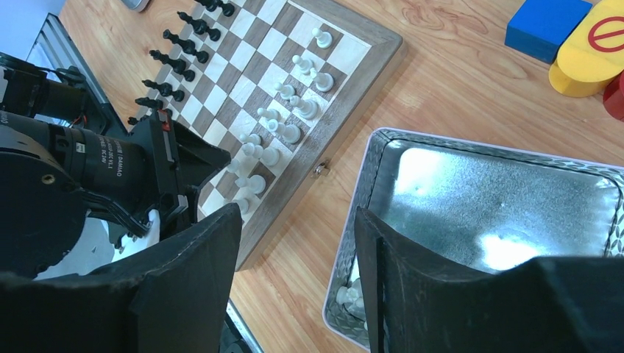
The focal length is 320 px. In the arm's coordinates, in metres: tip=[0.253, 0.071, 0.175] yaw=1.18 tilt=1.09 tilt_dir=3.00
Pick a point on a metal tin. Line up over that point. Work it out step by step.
Metal tin: at (497, 205)
Spot straight below the gripper: (381, 217)
Offset right in the image ≈ 0.095 m
Offset up in the image ≈ 0.008 m
Image right, in the arm's axes = (cos(yaw), sin(yaw)) = (cos(1.18), sin(1.18)) = (0.381, 0.925)
Image up, in the arm's axes = (-sin(yaw), cos(yaw)) = (-0.925, 0.381)
Move = offset right × image right + offset up × image up = 0.095 × (0.381, 0.925) + 0.008 × (-0.925, 0.381) = (0.029, 0.091) m
New position = tip + move = (0.253, 0.071) + (0.029, 0.091) = (0.282, 0.162) m
Length of the move = √(0.029² + 0.091²) = 0.096 m
Lined up before the move (within 0.02 m)? 0.096 ≥ 0.02, so no
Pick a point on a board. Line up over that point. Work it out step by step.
Board: at (269, 26)
Spot straight below the gripper: (381, 217)
Offset right in the image ≈ -0.110 m
Offset up in the image ≈ 0.214 m
Image right, in the arm's axes = (cos(yaw), sin(yaw)) = (cos(1.18), sin(1.18)) = (0.381, 0.925)
Image up, in the arm's axes = (-sin(yaw), cos(yaw)) = (-0.925, 0.381)
Move = offset right × image right + offset up × image up = -0.110 × (0.381, 0.925) + 0.214 × (-0.925, 0.381) = (-0.240, -0.020) m
New position = tip + move = (0.253, 0.071) + (-0.240, -0.020) = (0.013, 0.051) m
Length of the move = √((-0.240)² + (-0.020)²) = 0.241 m
Lined up before the move (within 0.02 m)? 0.241 ≥ 0.02, so no
